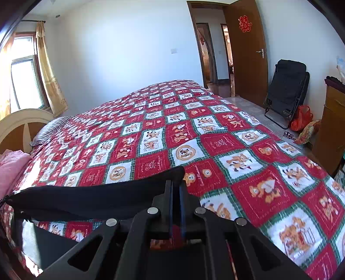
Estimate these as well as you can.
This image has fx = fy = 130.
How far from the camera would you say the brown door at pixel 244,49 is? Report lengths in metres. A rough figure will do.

Maybe 1.71 m.

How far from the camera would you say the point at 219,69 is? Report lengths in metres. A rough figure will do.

Maybe 3.54 m.

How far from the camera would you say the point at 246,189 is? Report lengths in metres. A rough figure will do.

Maybe 0.18 m.

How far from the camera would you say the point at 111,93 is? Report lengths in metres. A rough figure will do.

Maybe 2.11 m.

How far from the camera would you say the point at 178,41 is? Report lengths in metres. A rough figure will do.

Maybe 1.82 m.

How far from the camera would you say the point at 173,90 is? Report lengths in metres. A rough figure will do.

Maybe 0.90 m.

